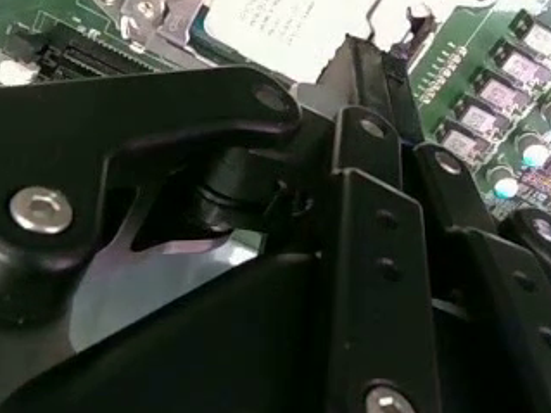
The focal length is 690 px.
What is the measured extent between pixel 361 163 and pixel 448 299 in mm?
24

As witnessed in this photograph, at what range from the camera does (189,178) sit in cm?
10.8

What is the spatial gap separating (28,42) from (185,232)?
0.360 ft

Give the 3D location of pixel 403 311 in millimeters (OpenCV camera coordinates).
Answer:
(14, 12, 77)

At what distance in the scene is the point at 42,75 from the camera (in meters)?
0.20

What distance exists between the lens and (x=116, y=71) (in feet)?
0.69

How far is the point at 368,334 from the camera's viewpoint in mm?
72

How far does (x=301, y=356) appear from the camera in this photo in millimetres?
76

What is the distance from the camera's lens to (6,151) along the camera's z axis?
0.254ft

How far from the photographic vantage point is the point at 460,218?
10.8 centimetres

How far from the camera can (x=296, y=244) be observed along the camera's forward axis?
102 mm

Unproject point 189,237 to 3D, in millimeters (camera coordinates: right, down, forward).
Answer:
(-13, 5, 109)

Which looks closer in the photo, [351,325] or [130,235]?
[351,325]

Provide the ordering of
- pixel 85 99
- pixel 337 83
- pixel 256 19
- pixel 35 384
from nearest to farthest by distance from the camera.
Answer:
pixel 35 384, pixel 85 99, pixel 337 83, pixel 256 19

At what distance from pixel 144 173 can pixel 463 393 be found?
4.9 centimetres

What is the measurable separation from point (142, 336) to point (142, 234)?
3.5 cm

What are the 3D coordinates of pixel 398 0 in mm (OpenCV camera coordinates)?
(34, -57, 184)

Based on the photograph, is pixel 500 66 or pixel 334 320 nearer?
pixel 334 320

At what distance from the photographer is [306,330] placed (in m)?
0.08

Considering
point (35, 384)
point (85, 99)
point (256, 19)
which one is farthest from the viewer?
point (256, 19)

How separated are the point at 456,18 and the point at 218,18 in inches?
2.76

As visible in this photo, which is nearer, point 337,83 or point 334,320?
point 334,320

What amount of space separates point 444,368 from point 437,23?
132 millimetres
